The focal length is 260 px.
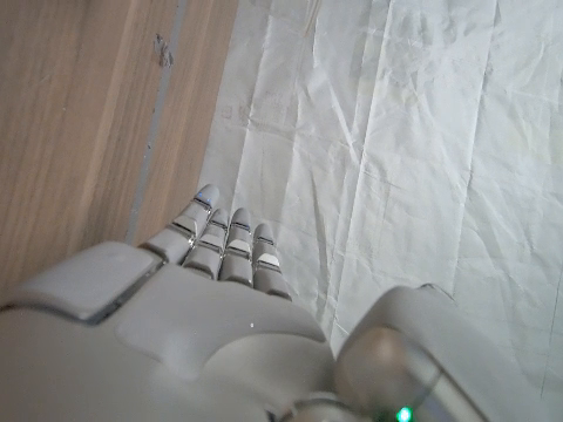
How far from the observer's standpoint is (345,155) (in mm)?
558

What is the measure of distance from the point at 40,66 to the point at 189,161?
0.302 metres

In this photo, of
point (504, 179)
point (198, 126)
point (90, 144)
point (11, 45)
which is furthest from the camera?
point (504, 179)

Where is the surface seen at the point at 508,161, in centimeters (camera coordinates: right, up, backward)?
(48.0, 9.7, -60.9)

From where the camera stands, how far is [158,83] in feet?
0.806

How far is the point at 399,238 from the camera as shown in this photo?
1.849 ft

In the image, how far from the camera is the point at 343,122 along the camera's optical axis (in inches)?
22.12

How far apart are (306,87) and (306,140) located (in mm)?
102

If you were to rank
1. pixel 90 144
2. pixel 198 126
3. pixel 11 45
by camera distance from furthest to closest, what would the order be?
1. pixel 198 126
2. pixel 90 144
3. pixel 11 45

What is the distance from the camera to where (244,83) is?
0.538 m

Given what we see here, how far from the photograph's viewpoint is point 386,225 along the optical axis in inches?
22.10

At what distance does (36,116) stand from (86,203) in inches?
2.55

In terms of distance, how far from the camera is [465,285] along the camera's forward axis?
0.579 meters

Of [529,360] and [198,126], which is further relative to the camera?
[529,360]

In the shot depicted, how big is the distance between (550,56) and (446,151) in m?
0.310

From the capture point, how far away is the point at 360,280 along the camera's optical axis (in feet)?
1.790

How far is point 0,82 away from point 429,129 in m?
0.657

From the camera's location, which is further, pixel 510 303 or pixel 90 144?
pixel 510 303

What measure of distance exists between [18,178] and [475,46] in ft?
2.624

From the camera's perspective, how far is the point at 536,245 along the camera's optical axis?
0.606 meters

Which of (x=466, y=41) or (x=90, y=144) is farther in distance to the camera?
(x=466, y=41)

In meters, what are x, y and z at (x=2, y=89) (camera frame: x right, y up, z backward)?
(-0.115, 0.046, -0.098)

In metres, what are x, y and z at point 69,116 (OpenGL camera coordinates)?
(-0.119, 0.049, -0.137)
